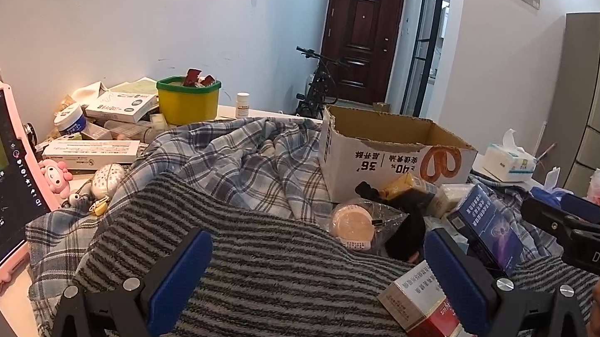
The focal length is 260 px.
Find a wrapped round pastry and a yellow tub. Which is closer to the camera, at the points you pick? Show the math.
Wrapped round pastry: pixel (353, 223), depth ≈ 22.3 cm
Yellow tub: pixel (188, 101), depth ≈ 46.0 cm
Depths: 22.3 < 46.0
Answer: wrapped round pastry
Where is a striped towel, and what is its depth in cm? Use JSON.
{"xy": [257, 310], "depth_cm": 13.6}
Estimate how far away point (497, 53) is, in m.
1.302
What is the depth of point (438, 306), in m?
0.136
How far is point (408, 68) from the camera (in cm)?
309.4
